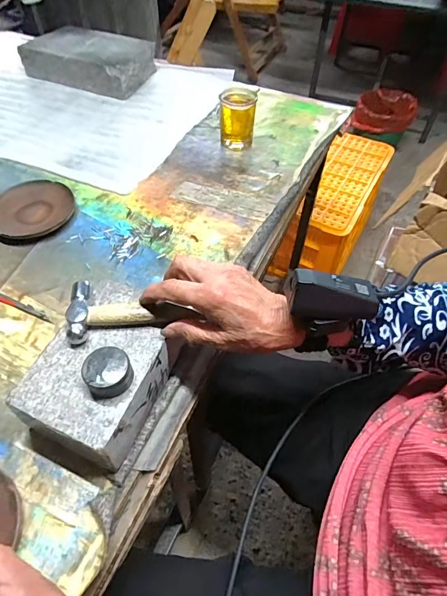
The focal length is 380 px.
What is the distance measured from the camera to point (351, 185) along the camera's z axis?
3.582 ft

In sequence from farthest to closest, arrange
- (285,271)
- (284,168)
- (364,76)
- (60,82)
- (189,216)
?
(364,76)
(285,271)
(60,82)
(284,168)
(189,216)

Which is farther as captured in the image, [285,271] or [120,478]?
[285,271]

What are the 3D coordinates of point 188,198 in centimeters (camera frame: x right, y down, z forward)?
(-5.3, -14.9, 57.1)

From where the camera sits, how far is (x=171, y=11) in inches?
81.73

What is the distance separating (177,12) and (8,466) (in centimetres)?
246.5

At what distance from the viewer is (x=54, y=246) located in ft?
1.656

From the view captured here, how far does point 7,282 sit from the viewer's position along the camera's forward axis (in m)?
0.465

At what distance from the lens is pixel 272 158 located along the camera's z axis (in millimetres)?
641

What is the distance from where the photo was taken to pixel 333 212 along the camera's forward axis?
39.79 inches

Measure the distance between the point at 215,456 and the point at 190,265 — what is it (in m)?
0.631

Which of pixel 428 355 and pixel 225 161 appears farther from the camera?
pixel 225 161

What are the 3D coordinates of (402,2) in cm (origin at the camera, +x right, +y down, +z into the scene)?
(64.8, -107.5, 138.8)

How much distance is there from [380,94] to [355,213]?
911 mm

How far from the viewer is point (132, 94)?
2.511ft

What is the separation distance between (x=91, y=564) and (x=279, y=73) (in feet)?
8.173

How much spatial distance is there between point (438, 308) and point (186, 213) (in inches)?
13.77

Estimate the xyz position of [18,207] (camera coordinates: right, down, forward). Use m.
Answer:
(-0.285, -0.126, 0.532)

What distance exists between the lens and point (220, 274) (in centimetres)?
32.0

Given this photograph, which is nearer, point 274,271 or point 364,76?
point 274,271

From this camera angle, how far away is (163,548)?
640 mm

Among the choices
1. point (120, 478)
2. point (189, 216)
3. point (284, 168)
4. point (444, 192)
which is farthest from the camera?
point (444, 192)

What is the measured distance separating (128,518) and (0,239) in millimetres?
382
